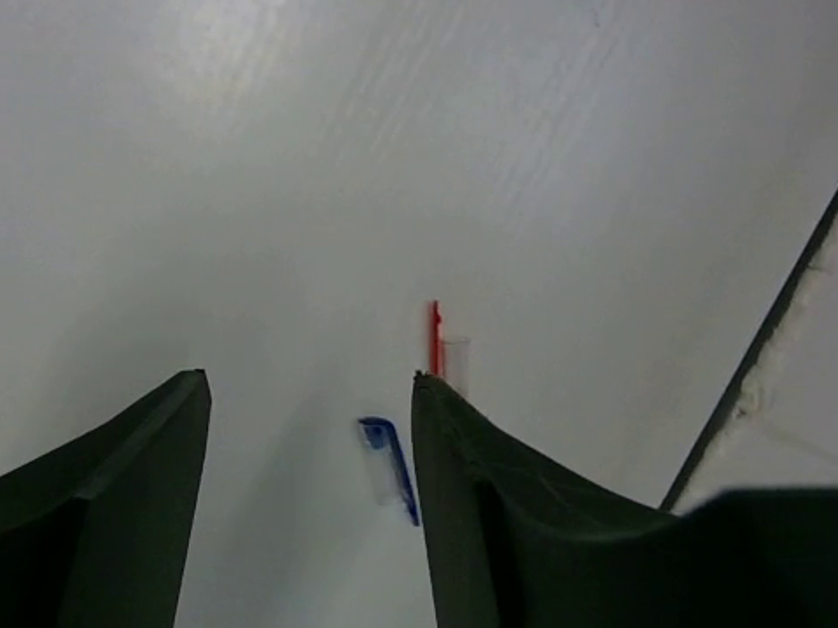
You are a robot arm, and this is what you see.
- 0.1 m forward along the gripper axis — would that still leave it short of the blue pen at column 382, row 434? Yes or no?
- No
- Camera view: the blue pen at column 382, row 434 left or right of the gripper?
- Aligning the TCP with the blue pen at column 382, row 434 requires a shift to the right.
